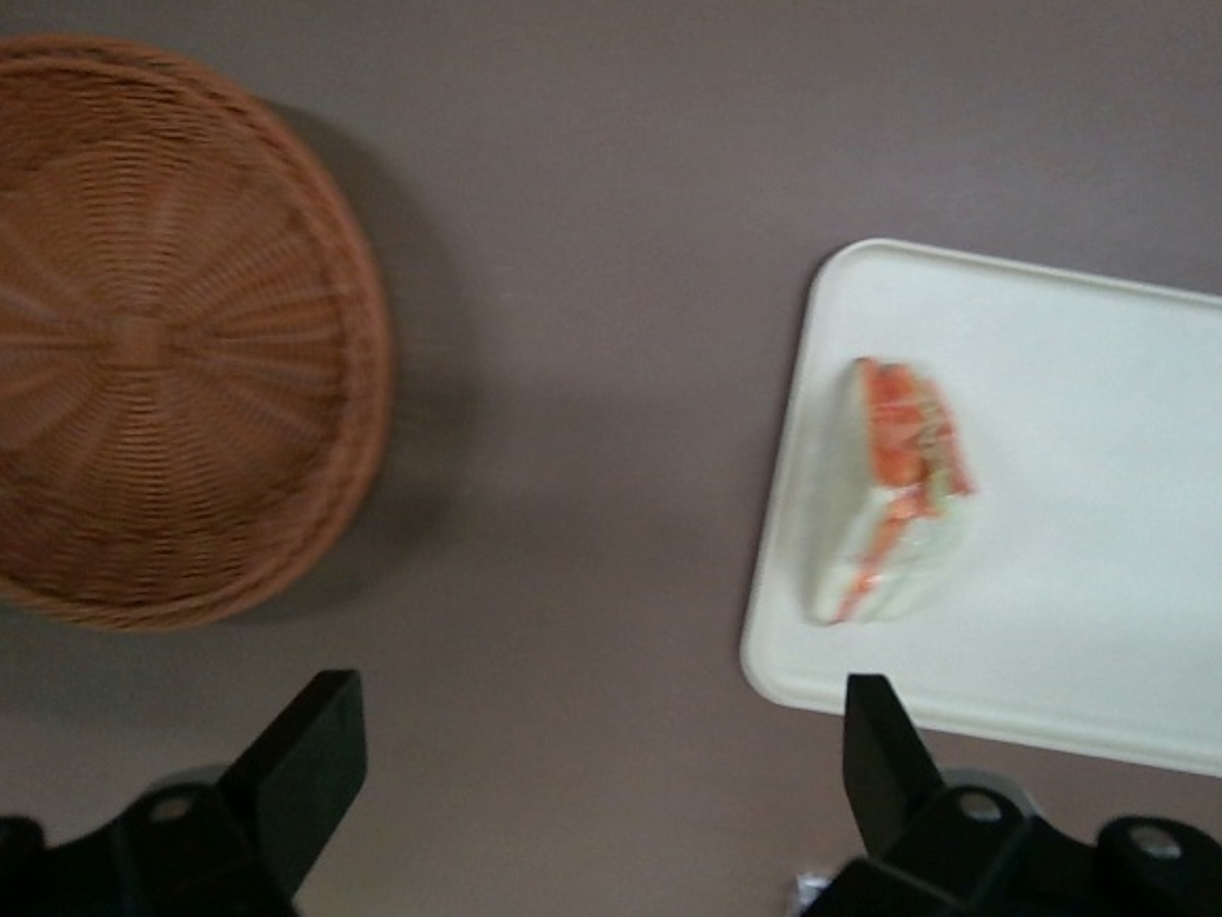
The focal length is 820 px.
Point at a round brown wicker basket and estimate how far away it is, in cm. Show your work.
Position in the image: (140, 327)
Edges: (193, 66), (193, 625)
Apparent size = 625 - 66 = 559 px
True size ≈ 27.4 cm
Distance = focal length * true size / apparent size = 820 * 27.4 / 559 = 40.2 cm
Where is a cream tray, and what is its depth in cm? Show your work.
Position in the image: (1170, 538)
Edges: (1034, 745), (1112, 281)
Apparent size = sqrt((1112 - 1034)^2 + (745 - 281)^2) = 471 px
True size ≈ 26.9 cm
Distance = focal length * true size / apparent size = 820 * 26.9 / 471 = 46.8 cm
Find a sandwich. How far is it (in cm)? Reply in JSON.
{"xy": [900, 490], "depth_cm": 35.5}
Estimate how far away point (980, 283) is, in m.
0.435
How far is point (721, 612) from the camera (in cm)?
47.1
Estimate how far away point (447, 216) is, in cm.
43.8
